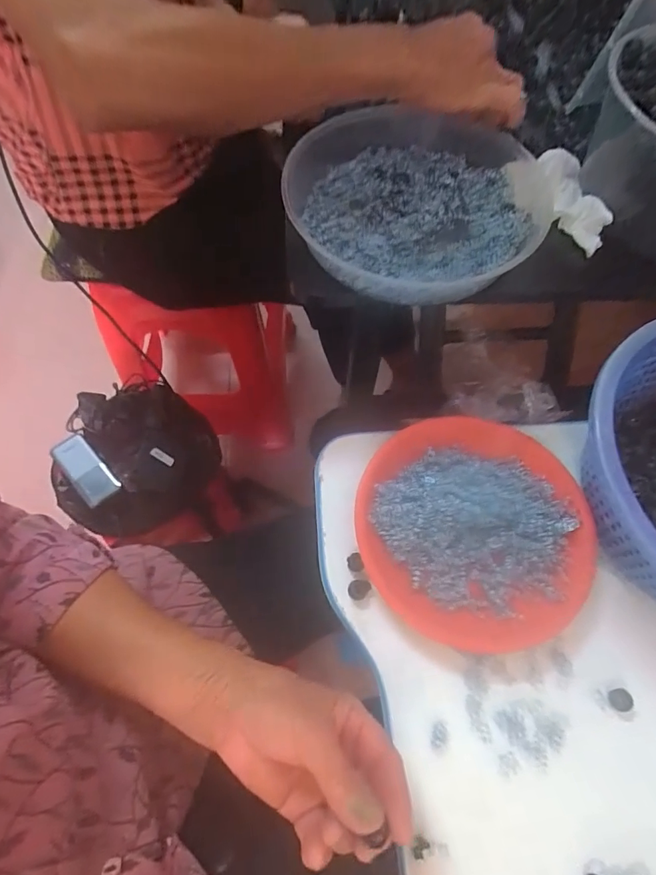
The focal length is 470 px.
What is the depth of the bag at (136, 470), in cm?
75.8
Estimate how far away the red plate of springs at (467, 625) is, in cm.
39.6
